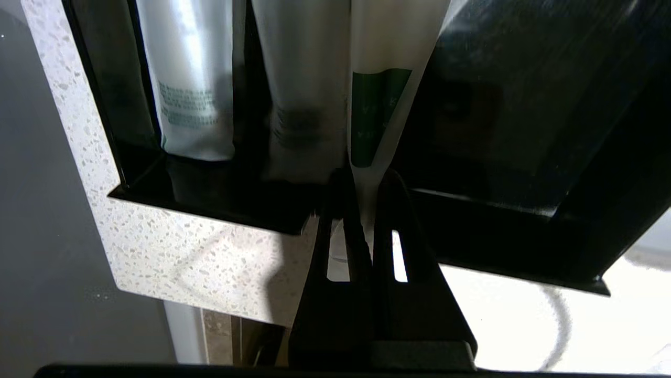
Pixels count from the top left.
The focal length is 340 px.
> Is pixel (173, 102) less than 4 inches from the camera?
nope
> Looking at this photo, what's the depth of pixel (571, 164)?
6.2 inches
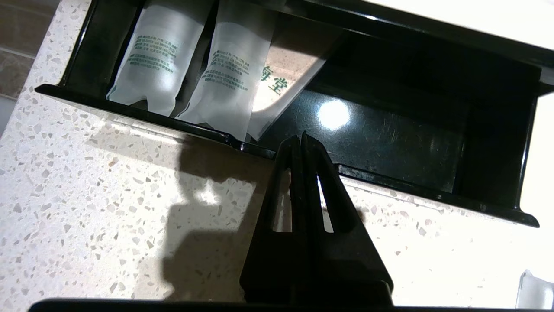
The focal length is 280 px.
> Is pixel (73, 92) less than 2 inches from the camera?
nope
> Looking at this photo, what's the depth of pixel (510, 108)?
5.5 inches
